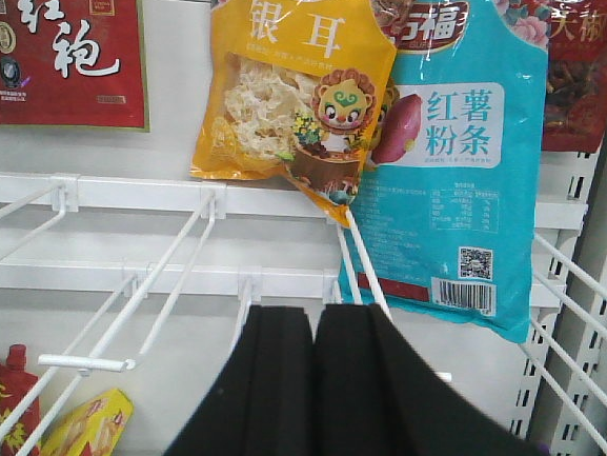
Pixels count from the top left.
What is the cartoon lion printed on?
The orange-yellow bag
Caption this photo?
Packaged foods on white wire shelves
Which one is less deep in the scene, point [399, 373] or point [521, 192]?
point [399, 373]
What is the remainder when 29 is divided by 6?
The remainder is 5.
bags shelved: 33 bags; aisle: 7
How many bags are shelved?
33 bags
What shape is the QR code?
Square
